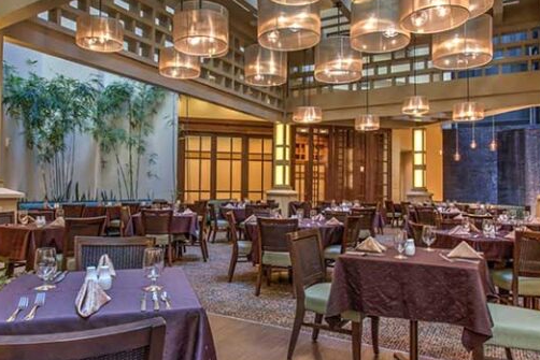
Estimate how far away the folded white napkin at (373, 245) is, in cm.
299.6
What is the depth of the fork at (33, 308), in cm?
181.5
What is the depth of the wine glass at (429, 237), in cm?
326.4
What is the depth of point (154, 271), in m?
2.193
